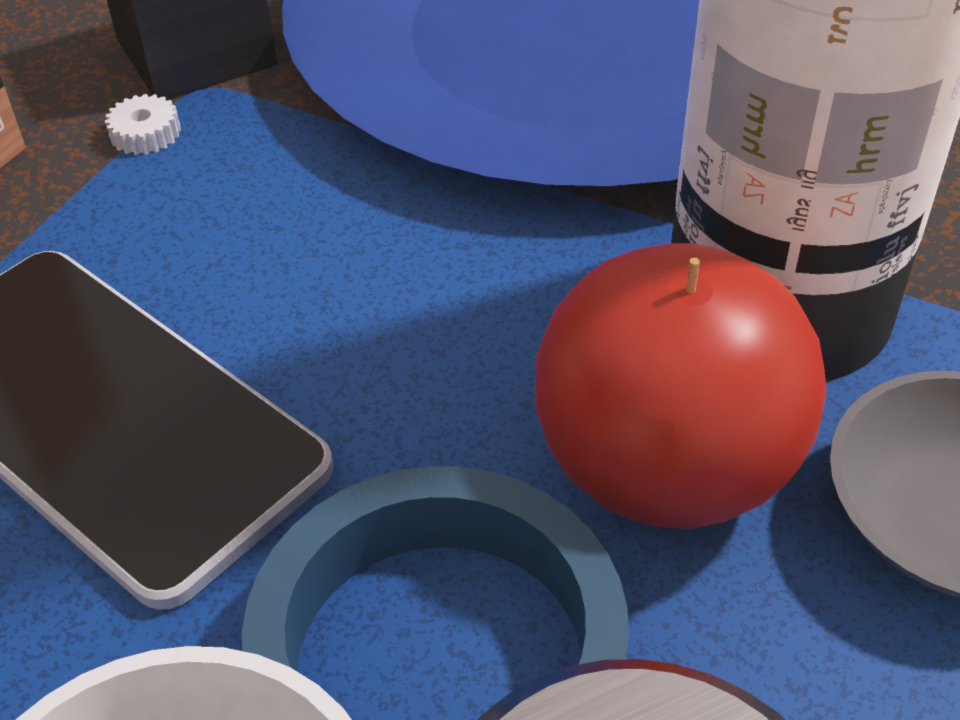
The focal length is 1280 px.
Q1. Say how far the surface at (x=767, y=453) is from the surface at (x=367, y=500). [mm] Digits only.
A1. 107

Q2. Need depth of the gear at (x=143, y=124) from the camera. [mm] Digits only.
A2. 490

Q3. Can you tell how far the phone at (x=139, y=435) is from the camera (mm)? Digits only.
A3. 386

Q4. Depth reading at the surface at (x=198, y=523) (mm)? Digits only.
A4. 364

